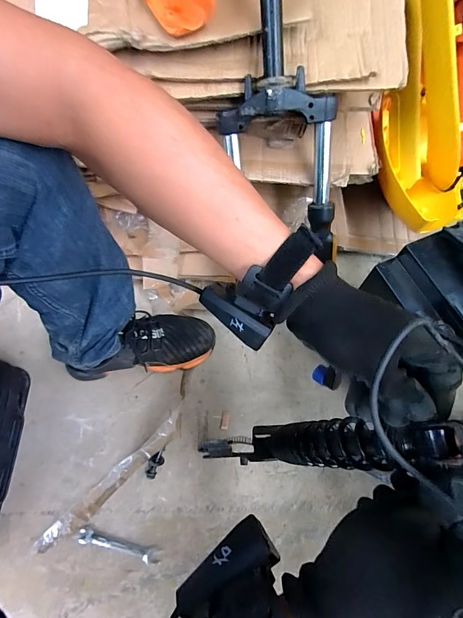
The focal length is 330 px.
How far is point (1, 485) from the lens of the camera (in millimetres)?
540

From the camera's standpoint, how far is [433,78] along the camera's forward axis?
611 millimetres

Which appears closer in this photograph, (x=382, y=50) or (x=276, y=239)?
(x=276, y=239)

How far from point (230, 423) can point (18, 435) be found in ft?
1.24

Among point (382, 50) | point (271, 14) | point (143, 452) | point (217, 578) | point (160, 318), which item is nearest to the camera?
point (217, 578)

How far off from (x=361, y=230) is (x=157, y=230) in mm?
422

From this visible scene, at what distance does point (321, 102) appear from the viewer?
46.7 centimetres

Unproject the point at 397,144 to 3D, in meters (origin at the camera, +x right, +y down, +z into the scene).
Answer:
(0.316, -0.312, 0.630)

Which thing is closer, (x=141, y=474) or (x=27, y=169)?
(x=27, y=169)

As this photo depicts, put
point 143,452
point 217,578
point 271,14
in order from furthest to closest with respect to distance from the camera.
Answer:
point 143,452, point 271,14, point 217,578

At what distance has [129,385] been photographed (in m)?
0.62

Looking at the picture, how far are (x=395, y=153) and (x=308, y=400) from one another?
0.50 metres

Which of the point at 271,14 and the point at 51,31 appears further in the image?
the point at 271,14

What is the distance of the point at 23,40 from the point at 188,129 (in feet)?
0.33

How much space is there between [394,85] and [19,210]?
1.663ft

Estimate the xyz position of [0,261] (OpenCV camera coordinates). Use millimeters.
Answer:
(-184, -38, 264)

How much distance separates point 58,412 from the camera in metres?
0.60

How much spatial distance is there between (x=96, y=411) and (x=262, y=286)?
19.28 inches

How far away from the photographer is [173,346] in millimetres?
584

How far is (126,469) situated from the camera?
22.05 inches

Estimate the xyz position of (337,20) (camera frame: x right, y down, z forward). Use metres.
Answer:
(0.151, -0.408, 0.470)

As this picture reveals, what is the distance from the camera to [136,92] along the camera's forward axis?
0.21 m

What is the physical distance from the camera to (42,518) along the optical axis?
541 mm
